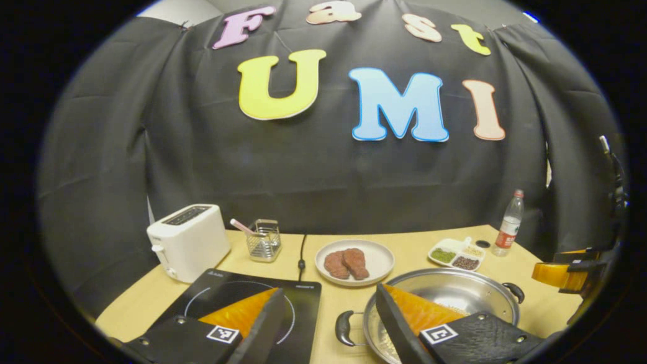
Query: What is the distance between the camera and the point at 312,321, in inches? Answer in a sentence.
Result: The camera is separated from the point at 312,321 by 10.2 in.
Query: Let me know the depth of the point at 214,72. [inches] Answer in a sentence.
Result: The estimated depth of the point at 214,72 from the camera is 25.8 in.
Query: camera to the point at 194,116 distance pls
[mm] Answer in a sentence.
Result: The point at 194,116 has a depth from the camera of 683 mm.
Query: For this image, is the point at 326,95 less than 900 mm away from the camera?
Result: Yes.
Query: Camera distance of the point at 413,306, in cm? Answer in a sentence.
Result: The range from the camera to the point at 413,306 is 9.7 cm.
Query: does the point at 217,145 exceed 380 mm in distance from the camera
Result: Yes.
